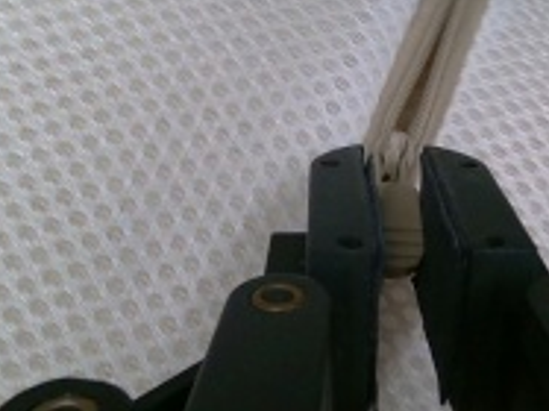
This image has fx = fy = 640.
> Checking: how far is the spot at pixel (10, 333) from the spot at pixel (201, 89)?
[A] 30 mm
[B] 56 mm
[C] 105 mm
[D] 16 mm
B
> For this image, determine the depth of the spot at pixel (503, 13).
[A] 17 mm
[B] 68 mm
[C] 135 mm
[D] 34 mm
C
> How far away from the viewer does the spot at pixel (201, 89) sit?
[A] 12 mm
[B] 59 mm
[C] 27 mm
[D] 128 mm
D
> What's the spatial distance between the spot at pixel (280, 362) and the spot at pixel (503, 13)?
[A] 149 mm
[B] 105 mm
B
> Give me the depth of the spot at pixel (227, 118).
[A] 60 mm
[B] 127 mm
B
